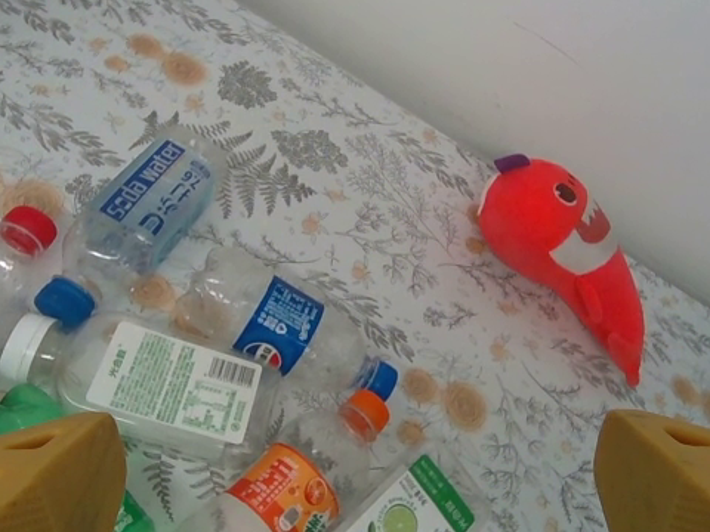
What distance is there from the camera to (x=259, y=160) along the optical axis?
51.3cm

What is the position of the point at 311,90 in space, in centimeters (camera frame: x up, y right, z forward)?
(17.8, -4.4, 58.1)

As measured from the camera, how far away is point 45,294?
0.354 m

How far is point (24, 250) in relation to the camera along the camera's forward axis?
36.6 cm

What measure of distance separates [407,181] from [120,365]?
0.327 meters

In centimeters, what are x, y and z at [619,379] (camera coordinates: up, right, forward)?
(-10.5, 24.6, 54.8)

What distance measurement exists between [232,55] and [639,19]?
1.266 ft

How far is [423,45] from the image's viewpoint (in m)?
0.616

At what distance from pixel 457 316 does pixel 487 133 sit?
0.258m

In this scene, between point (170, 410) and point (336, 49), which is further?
point (336, 49)

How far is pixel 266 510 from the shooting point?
32.1 cm

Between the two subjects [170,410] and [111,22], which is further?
[111,22]

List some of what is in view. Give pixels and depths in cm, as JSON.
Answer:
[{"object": "fish plush", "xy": [562, 238], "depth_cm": 48.6}, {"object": "orange-labelled bottle", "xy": [289, 488], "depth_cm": 33.1}]

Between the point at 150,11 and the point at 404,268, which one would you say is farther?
the point at 150,11

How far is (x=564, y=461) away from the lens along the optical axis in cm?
48.1

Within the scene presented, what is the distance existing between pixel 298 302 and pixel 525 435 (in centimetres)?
22.7

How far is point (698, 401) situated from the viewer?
1.885ft

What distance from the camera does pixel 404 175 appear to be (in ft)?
1.877
